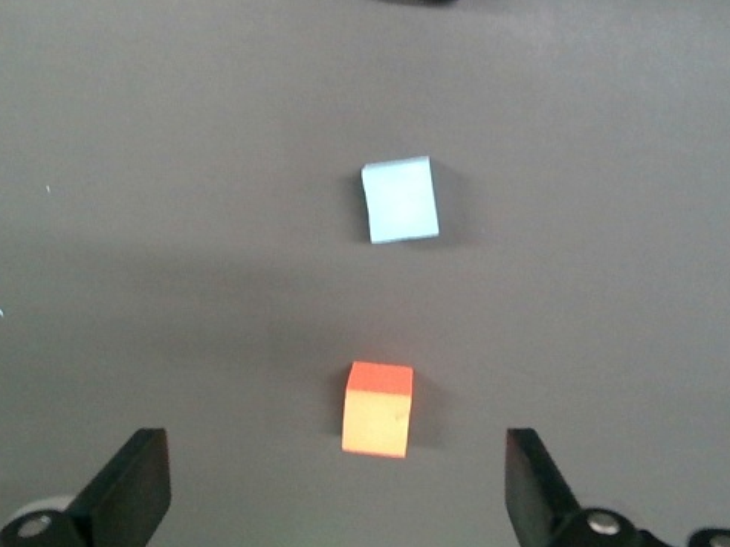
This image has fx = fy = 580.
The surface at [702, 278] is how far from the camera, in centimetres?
Depth: 53.3 cm.
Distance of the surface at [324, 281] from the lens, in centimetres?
Depth: 57.0 cm.
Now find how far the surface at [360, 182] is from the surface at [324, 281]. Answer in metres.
They're about 0.105 m apart.
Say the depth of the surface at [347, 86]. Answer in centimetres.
51.8 cm from the camera.
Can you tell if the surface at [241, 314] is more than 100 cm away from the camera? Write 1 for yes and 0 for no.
0
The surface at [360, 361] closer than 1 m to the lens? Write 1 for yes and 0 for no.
1
